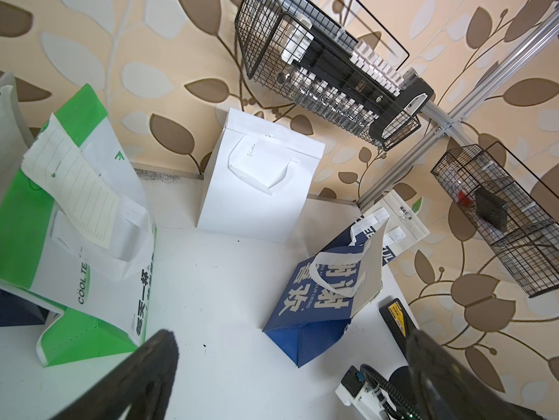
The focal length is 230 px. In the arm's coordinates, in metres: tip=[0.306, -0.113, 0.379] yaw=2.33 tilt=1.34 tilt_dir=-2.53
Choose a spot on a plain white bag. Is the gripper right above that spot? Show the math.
Plain white bag: at (263, 162)
Where the gripper would land: below the image
Gap right in the image ~ 0.040 m
Gap up in the image ~ 0.396 m
Image right, in the arm's axes = (cos(yaw), sin(yaw)) = (cos(2.33), sin(2.33)) = (-0.688, 0.725)
Image up, in the arm's axes = (-sin(yaw), cos(yaw)) = (-0.725, -0.688)
Move = gap right * image right + gap up * image up = 0.040 * (-0.688, 0.725) + 0.396 * (-0.725, -0.688) = (-0.315, -0.243) m
Target = tip + move = (0.306, -0.113) + (-0.315, -0.243) = (-0.009, -0.356) m
Distance to move = sqrt((-0.315)**2 + (-0.243)**2) = 0.398 m
Lined up (within 0.02 m)? 0.398 >= 0.02, so no
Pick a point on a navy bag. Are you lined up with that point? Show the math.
Navy bag: at (326, 293)
Where the gripper would land: below the image
Gap right in the image ~ 0.211 m
Gap up in the image ~ 0.183 m
Image right, in the arm's axes = (cos(yaw), sin(yaw)) = (cos(2.33), sin(2.33)) = (-0.688, 0.725)
Image up, in the arm's axes = (-sin(yaw), cos(yaw)) = (-0.725, -0.688)
Move = gap right * image right + gap up * image up = 0.211 * (-0.688, 0.725) + 0.183 * (-0.725, -0.688) = (-0.278, 0.027) m
Target = tip + move = (0.306, -0.113) + (-0.278, 0.027) = (0.028, -0.086) m
Distance to move = sqrt((-0.278)**2 + 0.027**2) = 0.279 m
Lined up (within 0.02 m)? 0.279 >= 0.02, so no
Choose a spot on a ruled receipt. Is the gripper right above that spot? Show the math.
Ruled receipt: at (56, 165)
Where the gripper would land: below the image
Gap right in the image ~ -0.172 m
Gap up in the image ~ 0.145 m
Image right, in the arm's axes = (cos(yaw), sin(yaw)) = (cos(2.33), sin(2.33)) = (-0.688, 0.725)
Image up, in the arm's axes = (-sin(yaw), cos(yaw)) = (-0.725, -0.688)
Move = gap right * image right + gap up * image up = -0.172 * (-0.688, 0.725) + 0.145 * (-0.725, -0.688) = (0.013, -0.224) m
Target = tip + move = (0.306, -0.113) + (0.013, -0.224) = (0.319, -0.337) m
Distance to move = sqrt(0.013**2 + (-0.224)**2) = 0.224 m
Lined up (within 0.02 m)? 0.224 >= 0.02, so no
